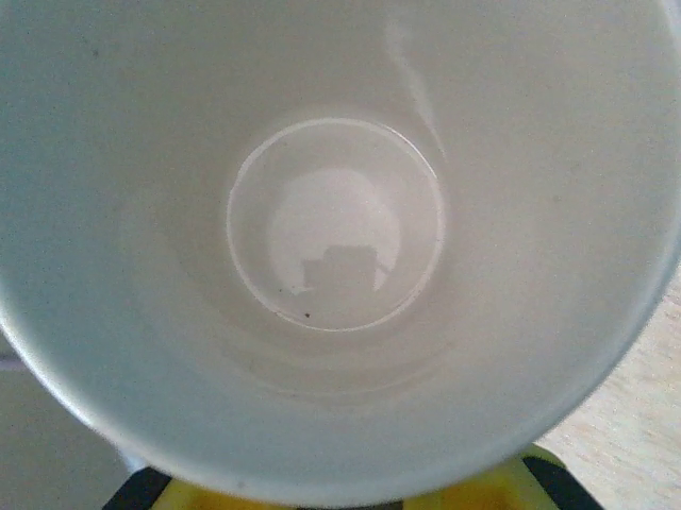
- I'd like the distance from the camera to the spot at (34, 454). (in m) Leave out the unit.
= 0.348
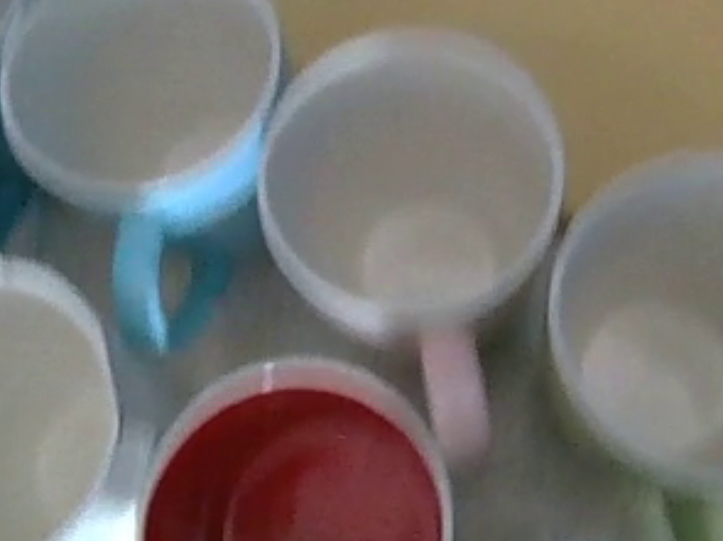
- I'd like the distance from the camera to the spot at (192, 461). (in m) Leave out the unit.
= 0.268
